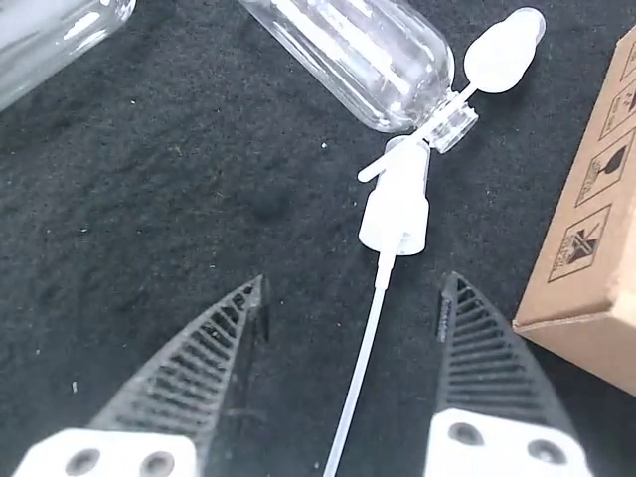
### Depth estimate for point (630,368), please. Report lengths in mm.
About 138 millimeters.

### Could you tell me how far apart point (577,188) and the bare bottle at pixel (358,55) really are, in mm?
My estimate is 95 millimeters.

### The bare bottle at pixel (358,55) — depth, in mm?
It's 168 millimeters away.

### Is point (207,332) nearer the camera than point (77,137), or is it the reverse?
The closer one is point (207,332).

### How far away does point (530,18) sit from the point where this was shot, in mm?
The camera is 188 millimeters from point (530,18).

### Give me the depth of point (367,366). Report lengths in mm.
Looks like 156 millimeters.

